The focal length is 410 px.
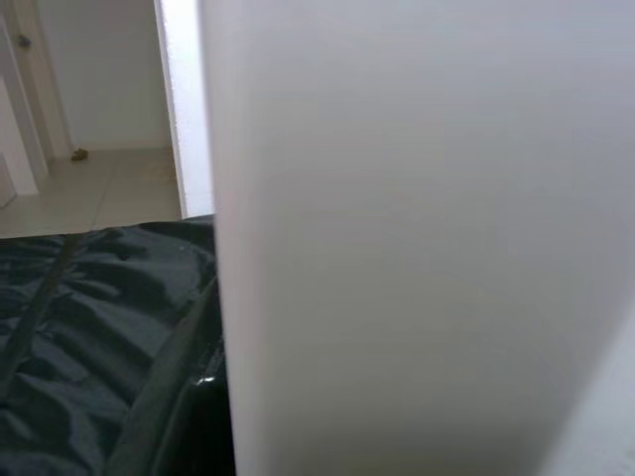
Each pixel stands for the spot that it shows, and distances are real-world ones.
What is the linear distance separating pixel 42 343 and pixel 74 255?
15.0 cm

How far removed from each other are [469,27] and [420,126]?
0.010 metres

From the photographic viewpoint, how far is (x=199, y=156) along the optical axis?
503 mm

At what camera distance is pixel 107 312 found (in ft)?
1.042

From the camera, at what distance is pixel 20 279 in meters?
0.356

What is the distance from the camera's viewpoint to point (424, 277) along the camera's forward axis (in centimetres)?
4.8

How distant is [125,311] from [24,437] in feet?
0.393

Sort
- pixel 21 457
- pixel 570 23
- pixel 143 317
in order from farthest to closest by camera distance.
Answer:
pixel 143 317 > pixel 21 457 > pixel 570 23

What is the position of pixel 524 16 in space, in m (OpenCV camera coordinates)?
(0.019, -0.021, 0.038)

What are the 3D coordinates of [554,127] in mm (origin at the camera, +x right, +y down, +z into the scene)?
(24, -11, 42)

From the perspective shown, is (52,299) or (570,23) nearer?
(570,23)

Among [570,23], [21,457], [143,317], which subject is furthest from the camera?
[143,317]

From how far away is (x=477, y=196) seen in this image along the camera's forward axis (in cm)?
4.4

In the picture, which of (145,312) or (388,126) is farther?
(145,312)

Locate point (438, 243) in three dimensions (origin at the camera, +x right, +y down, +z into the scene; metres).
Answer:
(0.013, 0.001, 0.046)

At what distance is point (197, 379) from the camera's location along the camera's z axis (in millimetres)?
57

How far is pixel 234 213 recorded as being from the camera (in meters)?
0.045

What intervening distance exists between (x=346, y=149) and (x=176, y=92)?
0.492 meters

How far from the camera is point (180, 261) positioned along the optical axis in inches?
15.94

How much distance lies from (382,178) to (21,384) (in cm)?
28.9

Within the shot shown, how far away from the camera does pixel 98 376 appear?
25.5 centimetres

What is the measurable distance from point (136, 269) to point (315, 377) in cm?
37.6

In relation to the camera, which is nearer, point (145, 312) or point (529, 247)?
point (529, 247)
